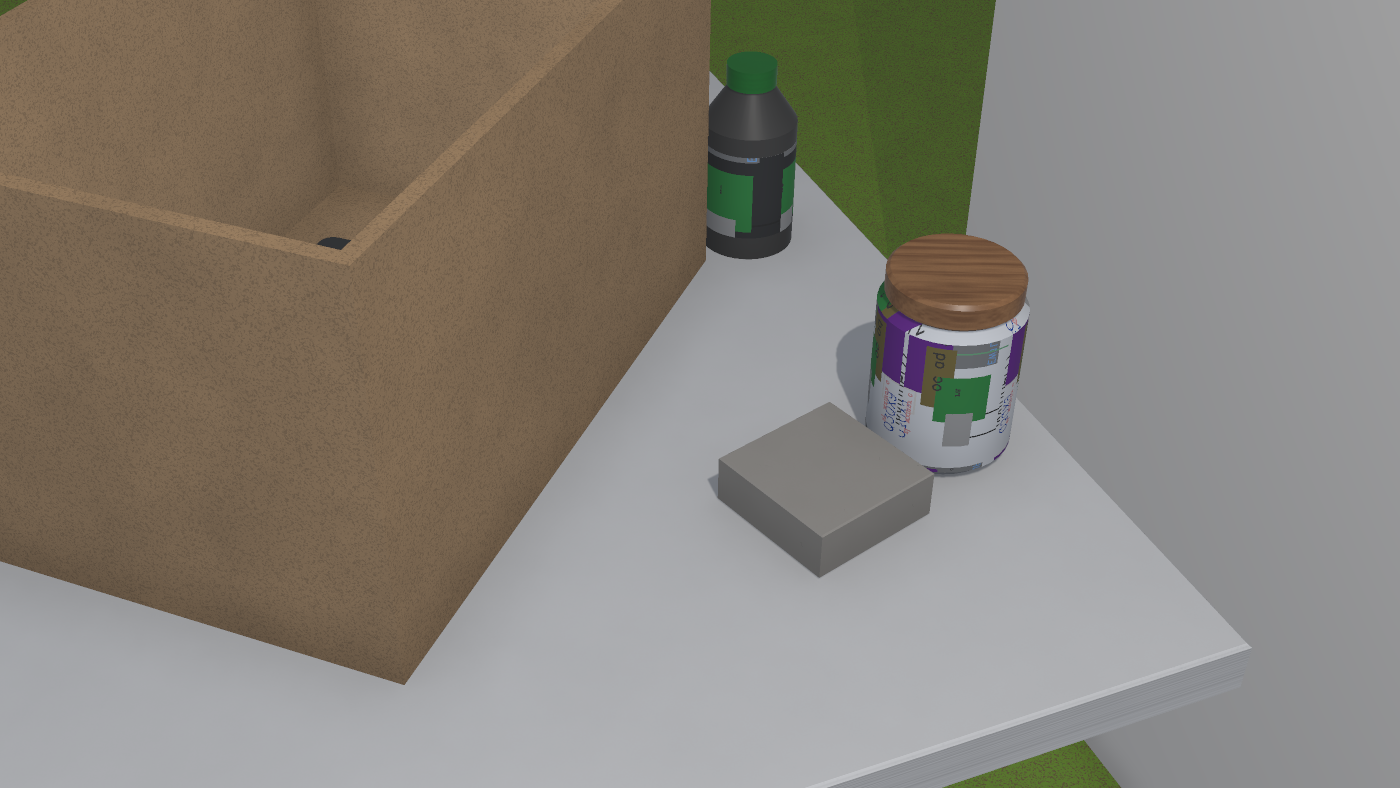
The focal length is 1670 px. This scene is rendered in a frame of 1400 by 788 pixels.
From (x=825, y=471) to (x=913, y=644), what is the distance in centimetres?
10.2

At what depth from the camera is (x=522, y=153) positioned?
28.83 inches

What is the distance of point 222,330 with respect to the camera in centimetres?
65.4

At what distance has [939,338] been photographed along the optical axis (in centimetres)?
81.1

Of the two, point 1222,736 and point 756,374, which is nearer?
point 756,374

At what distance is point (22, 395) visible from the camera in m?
0.723

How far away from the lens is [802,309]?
98.6cm

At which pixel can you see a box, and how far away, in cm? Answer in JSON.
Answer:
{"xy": [824, 488], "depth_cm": 81.2}

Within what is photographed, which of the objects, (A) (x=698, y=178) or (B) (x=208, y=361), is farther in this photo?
(A) (x=698, y=178)

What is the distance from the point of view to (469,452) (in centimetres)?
75.1

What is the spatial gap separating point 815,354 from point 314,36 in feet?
1.200

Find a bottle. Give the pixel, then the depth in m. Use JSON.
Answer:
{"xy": [750, 161], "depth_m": 0.988}

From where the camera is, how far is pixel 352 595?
719 mm

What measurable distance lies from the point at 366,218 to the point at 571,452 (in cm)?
27.1

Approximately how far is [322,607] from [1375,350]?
2.281 ft

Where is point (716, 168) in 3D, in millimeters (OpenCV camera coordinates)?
(10, -135, 1000)

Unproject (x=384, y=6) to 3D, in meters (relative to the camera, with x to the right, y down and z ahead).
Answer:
(-0.188, -0.231, 0.996)

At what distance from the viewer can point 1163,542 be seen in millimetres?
1341

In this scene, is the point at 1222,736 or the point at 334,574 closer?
the point at 334,574
